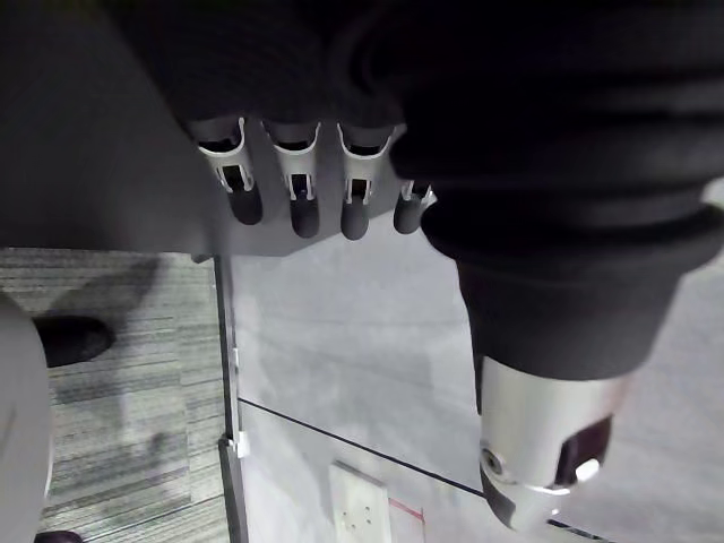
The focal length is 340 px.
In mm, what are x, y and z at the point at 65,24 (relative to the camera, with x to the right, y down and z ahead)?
(-87, -74, 95)

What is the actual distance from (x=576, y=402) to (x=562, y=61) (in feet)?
0.194

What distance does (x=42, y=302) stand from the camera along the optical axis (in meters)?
0.531

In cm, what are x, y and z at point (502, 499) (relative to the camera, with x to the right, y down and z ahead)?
(3.7, 6.1, 9.6)

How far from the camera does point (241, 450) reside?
73.5cm

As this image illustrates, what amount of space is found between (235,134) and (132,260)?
0.645 m

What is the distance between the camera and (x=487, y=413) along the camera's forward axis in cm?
8.6

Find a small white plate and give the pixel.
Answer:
(362,510)

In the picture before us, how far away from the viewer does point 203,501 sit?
0.681 m

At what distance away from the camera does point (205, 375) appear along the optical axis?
27.14 inches

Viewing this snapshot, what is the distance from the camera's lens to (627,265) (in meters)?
0.049

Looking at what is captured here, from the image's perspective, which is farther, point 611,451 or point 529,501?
point 611,451

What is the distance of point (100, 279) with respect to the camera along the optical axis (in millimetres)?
582

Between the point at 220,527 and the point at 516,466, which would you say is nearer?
the point at 516,466

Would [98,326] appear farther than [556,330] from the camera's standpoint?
Yes

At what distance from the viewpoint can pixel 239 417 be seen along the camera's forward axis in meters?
0.737

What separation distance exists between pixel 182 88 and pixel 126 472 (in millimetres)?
754

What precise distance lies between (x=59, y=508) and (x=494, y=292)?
0.788 meters
